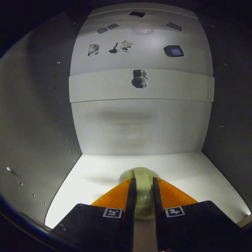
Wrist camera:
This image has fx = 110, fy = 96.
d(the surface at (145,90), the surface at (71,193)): 0.282 m
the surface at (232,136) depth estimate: 0.152 m
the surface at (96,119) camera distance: 0.262 m
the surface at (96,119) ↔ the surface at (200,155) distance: 0.290 m
